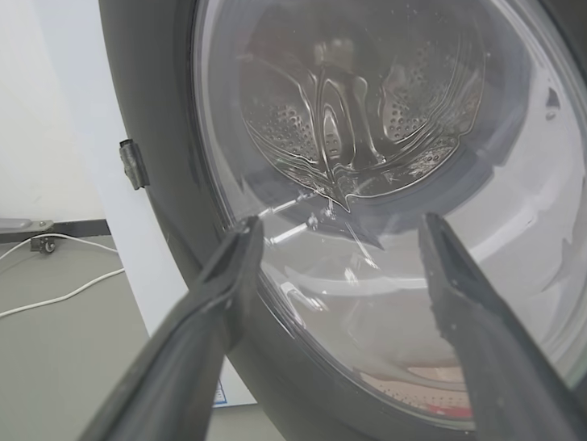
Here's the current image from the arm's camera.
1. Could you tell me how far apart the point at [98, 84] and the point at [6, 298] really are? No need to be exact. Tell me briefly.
approx 0.84 meters
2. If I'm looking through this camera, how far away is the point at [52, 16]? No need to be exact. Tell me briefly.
0.36 meters, roughly.
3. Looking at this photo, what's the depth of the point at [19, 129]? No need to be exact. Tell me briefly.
That's 1.04 meters.
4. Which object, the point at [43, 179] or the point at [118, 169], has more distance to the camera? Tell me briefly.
I'd go with the point at [43, 179].
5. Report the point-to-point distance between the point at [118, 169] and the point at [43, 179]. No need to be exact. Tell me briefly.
They're about 0.82 meters apart.
